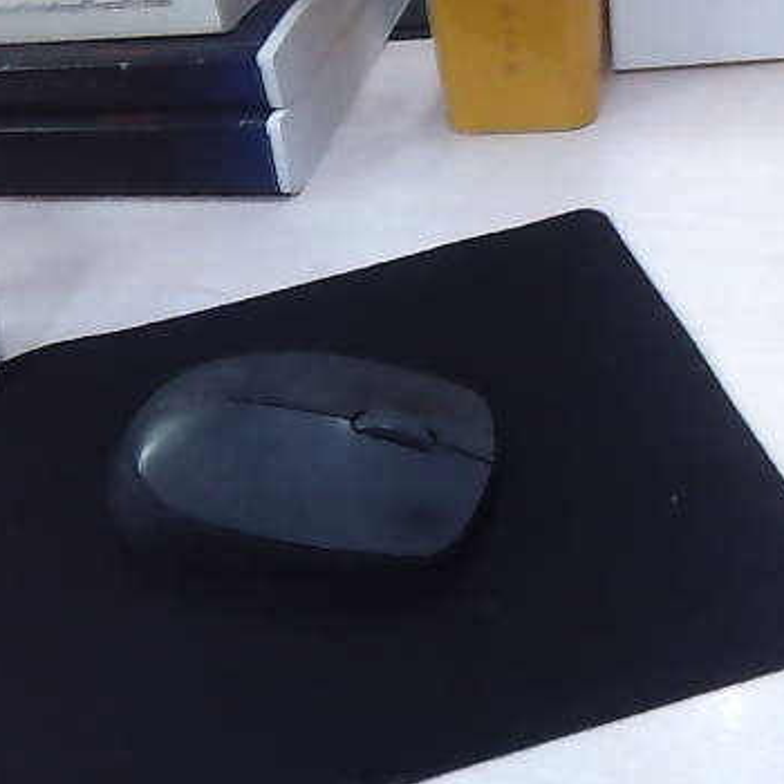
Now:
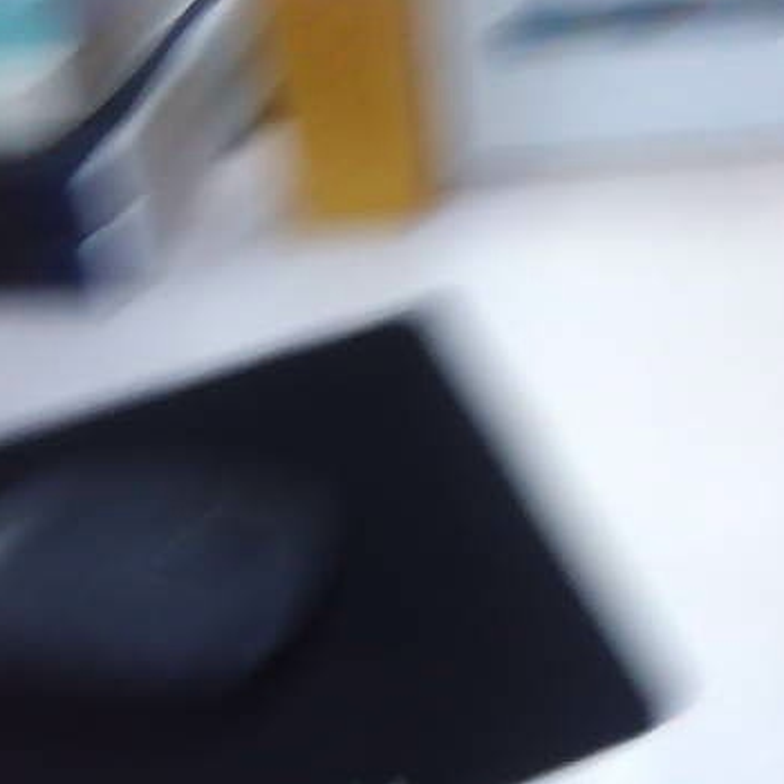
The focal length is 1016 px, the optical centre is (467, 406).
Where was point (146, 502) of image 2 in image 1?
[326, 387]
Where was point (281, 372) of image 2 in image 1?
[442, 269]
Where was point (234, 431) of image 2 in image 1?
[396, 324]
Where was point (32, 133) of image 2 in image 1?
[205, 17]
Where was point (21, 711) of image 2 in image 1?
[202, 574]
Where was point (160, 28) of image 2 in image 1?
out of view
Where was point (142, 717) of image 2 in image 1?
[315, 590]
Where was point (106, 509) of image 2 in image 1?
[288, 391]
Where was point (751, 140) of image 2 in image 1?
out of view
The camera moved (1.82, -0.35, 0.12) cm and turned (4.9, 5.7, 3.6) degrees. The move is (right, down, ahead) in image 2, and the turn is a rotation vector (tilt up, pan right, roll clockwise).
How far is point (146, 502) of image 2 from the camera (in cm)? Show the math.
Same point in image 1: (326, 387)
Lens distortion: small
Without the rotation = (326, 387) rotated by (-4.9, -5.7, -3.6) degrees = (223, 487)
Parallax in x = 223 - 146 = 77 px
Pixels from centre = 223 - 467 = -244 px
Depth = (focal length × move right - pixels from centre × move ahead) / parallax = (1016 × 1.82 - (-244) × 0.12) / 77 = (1849.12 - (-29.28)) / 77 = 1878.4 / 77 = 24.4 cm
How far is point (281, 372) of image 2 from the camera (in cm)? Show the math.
Same point in image 1: (442, 269)
Lens distortion: small
Without the rotation = (442, 269) rotated by (-4.9, -5.7, -3.6) degrees = (335, 361)
Parallax in x = 335 - 281 = 54 px
Pixels from centre = 335 - 467 = -132 px
Depth = (focal length × move right - pixels from centre × move ahead) / parallax = (1016 × 1.82 - (-132) × 0.12) / 54 = (1849.12 - (-15.84)) / 54 = 1864.96 / 54 = 34.5 cm
